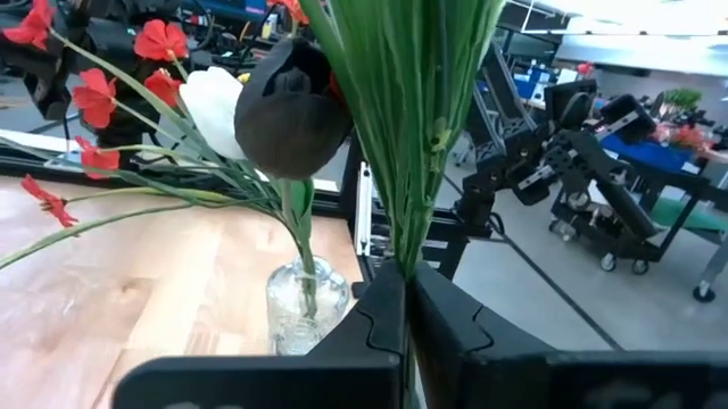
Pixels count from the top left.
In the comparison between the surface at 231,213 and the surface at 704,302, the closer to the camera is the surface at 231,213.
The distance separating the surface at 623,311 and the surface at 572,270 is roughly 45 cm.
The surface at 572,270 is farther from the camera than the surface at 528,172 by 213 cm.
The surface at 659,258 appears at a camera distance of 299 cm.
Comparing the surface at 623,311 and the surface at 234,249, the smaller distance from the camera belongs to the surface at 234,249.
